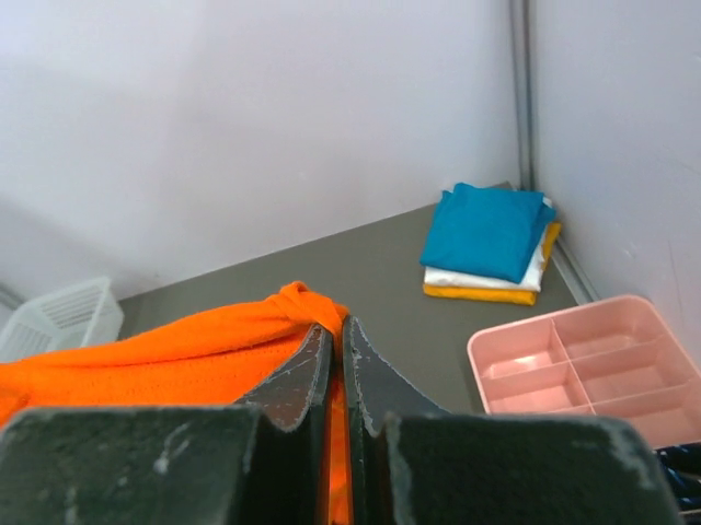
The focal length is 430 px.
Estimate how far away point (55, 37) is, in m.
0.643
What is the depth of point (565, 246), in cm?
76.2
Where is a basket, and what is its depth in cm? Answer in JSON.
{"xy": [77, 316], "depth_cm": 101.8}
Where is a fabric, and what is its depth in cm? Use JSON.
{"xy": [485, 232], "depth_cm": 70.9}
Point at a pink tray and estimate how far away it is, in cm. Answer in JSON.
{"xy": [605, 358], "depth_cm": 55.9}
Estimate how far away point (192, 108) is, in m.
0.737
